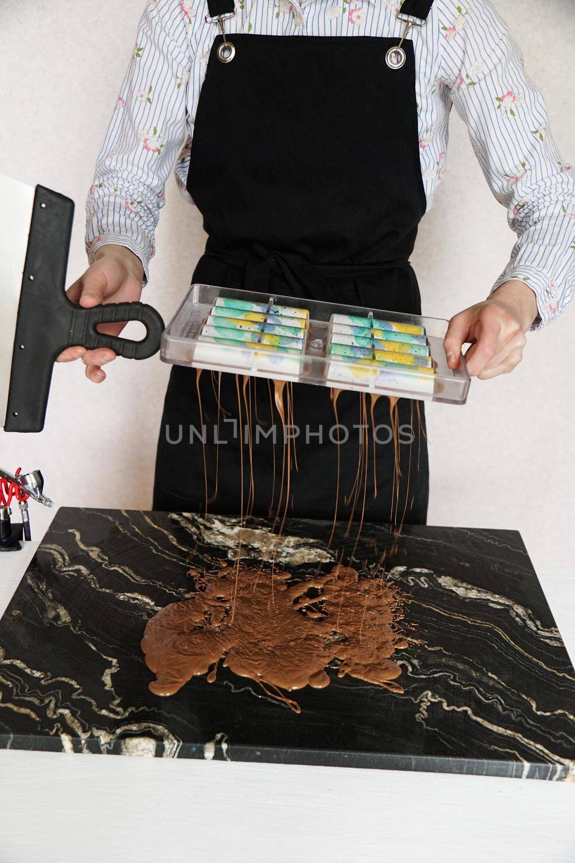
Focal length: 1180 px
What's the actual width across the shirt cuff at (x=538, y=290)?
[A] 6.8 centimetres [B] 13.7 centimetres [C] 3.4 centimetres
A
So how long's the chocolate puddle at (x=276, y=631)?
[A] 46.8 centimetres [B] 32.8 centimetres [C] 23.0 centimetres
C
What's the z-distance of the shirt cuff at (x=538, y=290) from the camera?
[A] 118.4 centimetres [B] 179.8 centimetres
A
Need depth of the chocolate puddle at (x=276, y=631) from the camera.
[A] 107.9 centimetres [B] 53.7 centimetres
A
